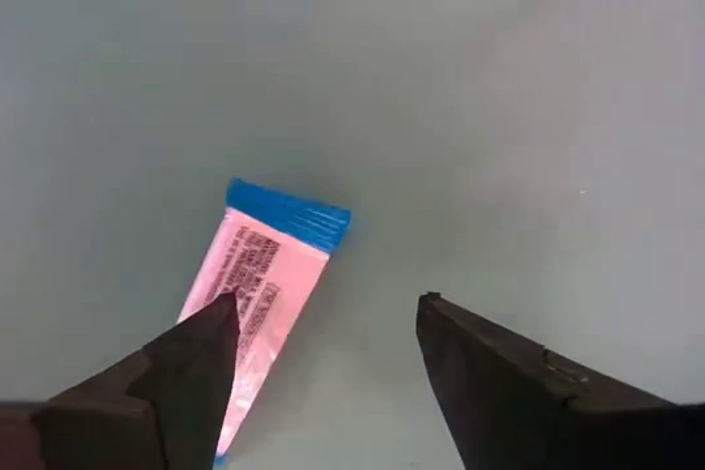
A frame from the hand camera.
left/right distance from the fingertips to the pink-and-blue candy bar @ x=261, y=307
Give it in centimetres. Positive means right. -1.7
